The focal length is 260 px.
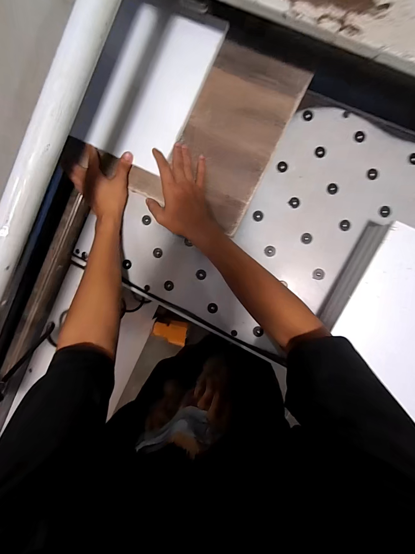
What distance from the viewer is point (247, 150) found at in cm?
49.2

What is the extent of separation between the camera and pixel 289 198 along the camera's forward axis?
1.598ft

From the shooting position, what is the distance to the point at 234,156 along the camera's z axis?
1.629ft

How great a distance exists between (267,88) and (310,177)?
0.18 meters

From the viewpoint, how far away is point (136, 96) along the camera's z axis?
49.7 centimetres

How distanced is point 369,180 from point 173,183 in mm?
352

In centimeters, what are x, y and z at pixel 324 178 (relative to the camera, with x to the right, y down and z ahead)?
(21.5, -18.0, 47.4)

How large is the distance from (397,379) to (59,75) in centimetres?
73.8

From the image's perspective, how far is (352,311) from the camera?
54.2 centimetres

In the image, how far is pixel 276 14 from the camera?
36.3cm

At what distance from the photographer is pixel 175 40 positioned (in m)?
0.46

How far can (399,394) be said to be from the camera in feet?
1.77

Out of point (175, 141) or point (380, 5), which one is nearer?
point (380, 5)

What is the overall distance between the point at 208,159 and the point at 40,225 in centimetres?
38.8

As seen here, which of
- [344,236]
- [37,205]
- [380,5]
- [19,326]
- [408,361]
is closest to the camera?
[37,205]

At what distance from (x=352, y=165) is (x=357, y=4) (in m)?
0.21

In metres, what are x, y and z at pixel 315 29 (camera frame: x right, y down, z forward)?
(0.150, -0.345, 0.359)

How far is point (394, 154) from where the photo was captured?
1.498 ft

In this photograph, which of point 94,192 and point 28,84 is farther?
point 94,192

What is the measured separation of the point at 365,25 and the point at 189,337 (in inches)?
53.85

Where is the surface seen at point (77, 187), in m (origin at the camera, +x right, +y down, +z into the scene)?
(-0.264, -0.182, 0.525)

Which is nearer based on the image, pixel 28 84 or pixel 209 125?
pixel 28 84

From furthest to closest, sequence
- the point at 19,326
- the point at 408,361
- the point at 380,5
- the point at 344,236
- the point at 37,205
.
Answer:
1. the point at 19,326
2. the point at 408,361
3. the point at 344,236
4. the point at 380,5
5. the point at 37,205
